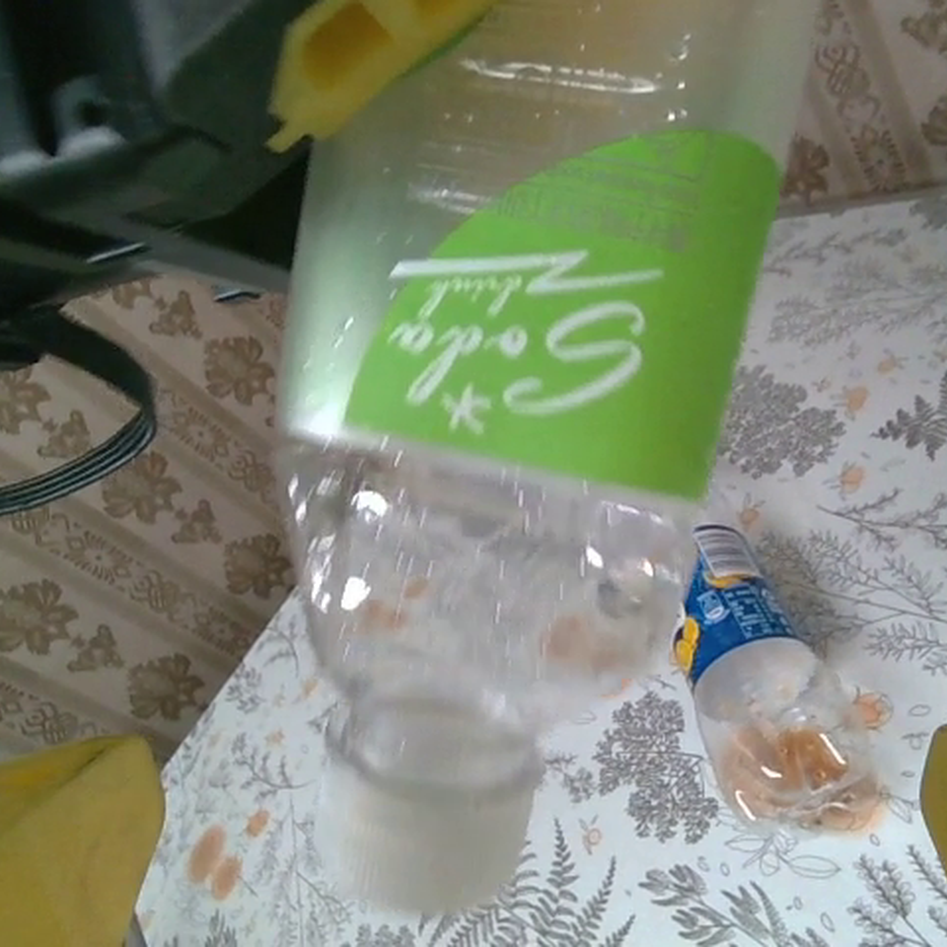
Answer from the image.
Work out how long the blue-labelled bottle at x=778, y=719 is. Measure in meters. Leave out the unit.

0.146

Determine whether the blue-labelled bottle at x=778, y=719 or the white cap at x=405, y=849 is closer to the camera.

white cap

